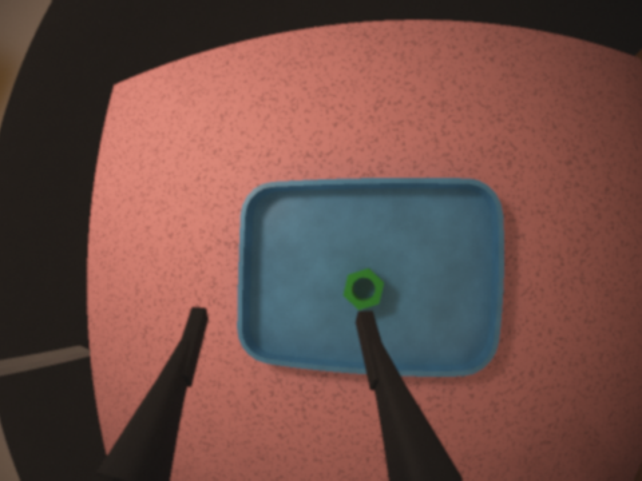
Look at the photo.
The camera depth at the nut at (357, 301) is 31.3 cm.
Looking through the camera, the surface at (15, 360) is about 101.1 cm away.
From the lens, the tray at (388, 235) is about 33.1 cm away.
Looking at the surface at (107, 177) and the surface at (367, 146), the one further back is the surface at (107, 177).
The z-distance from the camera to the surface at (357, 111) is 35.2 cm.
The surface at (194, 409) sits 36.7 cm from the camera.
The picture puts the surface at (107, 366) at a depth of 40.8 cm.
